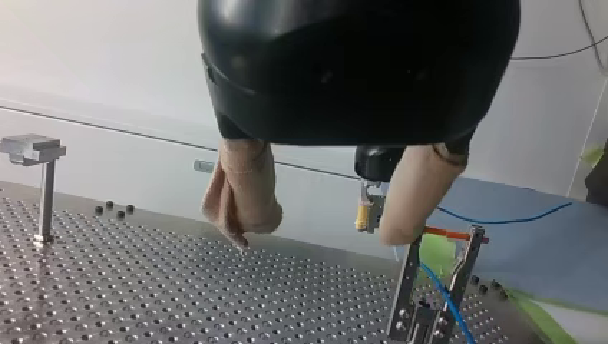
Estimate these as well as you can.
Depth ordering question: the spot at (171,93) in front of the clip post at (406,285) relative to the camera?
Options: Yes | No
No
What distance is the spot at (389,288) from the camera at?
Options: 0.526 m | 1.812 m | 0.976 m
0.526 m
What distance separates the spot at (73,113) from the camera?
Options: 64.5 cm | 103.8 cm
103.8 cm
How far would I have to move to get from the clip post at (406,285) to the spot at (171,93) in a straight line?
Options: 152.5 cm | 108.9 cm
108.9 cm
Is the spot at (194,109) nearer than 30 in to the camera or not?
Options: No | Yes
No
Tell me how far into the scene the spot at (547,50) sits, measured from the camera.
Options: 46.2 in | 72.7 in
46.2 in
